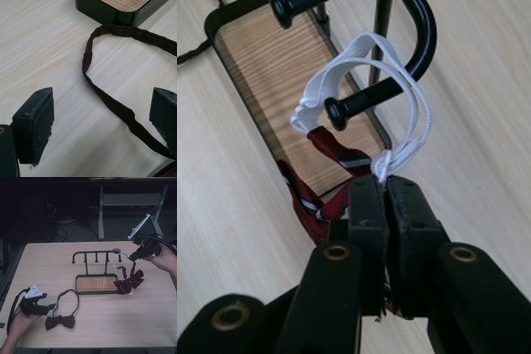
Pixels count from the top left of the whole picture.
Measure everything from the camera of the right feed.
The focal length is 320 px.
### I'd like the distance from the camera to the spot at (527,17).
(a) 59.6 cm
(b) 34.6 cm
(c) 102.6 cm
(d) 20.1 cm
b

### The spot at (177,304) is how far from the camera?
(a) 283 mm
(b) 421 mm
a

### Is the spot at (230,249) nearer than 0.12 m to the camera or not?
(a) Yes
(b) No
b

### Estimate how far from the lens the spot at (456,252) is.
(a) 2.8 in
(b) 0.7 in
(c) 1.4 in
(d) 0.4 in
a

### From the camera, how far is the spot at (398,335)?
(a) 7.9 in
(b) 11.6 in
b

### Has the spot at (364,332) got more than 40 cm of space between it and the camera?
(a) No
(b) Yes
a

